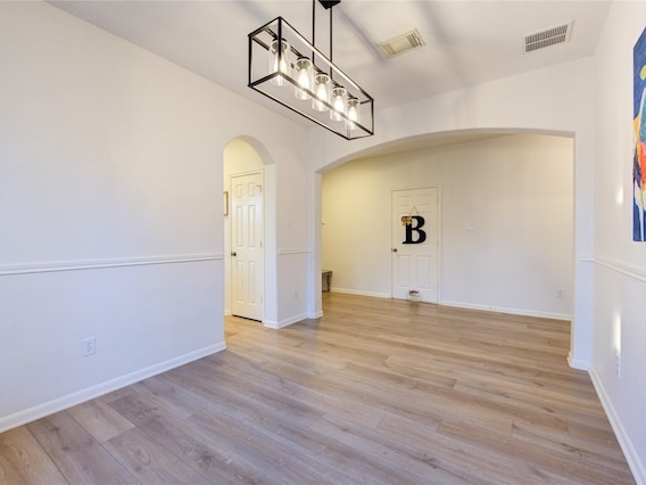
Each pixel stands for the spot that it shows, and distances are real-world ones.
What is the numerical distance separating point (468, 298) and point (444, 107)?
122 inches

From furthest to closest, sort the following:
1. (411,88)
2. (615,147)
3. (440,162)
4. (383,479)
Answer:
(440,162)
(411,88)
(615,147)
(383,479)

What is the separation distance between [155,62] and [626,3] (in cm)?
321

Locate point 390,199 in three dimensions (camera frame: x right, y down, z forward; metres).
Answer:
(1.25, -0.80, 5.90)

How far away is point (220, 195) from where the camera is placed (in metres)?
3.10

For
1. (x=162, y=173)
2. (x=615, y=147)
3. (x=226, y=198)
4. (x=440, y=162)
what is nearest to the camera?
(x=615, y=147)

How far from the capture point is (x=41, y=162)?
1924 mm

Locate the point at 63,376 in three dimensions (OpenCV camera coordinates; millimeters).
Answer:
(-1786, 915, 2031)

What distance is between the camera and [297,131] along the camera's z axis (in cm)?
418

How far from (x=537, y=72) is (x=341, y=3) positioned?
2.09m

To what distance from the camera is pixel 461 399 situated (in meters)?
2.26

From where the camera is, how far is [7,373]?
1.80 m

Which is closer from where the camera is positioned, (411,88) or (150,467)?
(150,467)

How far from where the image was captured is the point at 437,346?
10.9 feet

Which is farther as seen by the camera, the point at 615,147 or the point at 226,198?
the point at 226,198

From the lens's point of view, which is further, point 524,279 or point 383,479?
point 524,279

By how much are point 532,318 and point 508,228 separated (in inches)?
52.0

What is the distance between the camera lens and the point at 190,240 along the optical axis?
2861 millimetres

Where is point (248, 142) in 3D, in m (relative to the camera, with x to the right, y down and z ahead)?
(-0.90, -1.19, 3.65)

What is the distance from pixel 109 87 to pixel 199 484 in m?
2.67

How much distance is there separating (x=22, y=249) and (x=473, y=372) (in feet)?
11.3

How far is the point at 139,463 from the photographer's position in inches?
61.1

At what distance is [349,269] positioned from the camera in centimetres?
642
